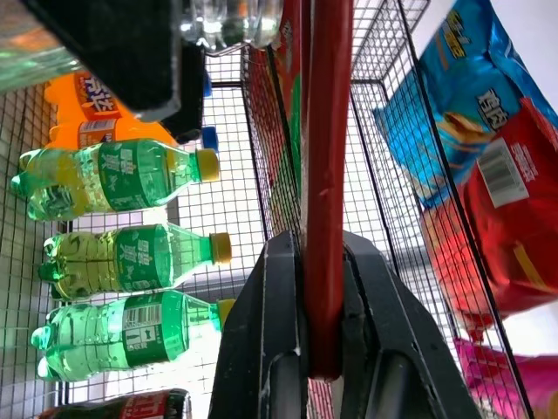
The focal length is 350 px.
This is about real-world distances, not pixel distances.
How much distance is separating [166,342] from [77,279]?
0.312 ft

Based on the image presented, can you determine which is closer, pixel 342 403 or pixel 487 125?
pixel 342 403

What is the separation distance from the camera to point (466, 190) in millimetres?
302

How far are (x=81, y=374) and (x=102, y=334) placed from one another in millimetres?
35

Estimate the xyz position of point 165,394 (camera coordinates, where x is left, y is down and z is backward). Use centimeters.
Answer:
(8.4, 14.3, -26.6)

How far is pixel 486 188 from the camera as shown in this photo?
28.0cm

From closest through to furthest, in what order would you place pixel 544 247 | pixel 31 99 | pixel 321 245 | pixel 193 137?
pixel 321 245
pixel 193 137
pixel 544 247
pixel 31 99

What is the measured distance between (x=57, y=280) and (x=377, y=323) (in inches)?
11.98

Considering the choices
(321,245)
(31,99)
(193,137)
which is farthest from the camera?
(31,99)

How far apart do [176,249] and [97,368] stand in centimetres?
11.2

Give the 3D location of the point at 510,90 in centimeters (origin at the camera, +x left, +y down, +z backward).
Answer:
(-17.9, -9.0, -25.7)

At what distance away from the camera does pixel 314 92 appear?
57 millimetres

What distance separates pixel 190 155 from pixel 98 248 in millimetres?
112

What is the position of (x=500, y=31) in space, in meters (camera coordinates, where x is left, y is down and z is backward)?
(-0.172, -0.135, -0.258)

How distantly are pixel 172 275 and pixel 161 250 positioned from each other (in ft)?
0.078

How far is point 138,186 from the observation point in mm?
280

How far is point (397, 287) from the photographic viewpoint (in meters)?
0.069

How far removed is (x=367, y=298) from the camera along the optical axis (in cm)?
6.6

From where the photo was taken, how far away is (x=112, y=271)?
291mm

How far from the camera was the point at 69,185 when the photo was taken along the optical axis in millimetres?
276

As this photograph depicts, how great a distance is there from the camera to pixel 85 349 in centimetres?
27.2

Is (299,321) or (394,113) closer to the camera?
(299,321)
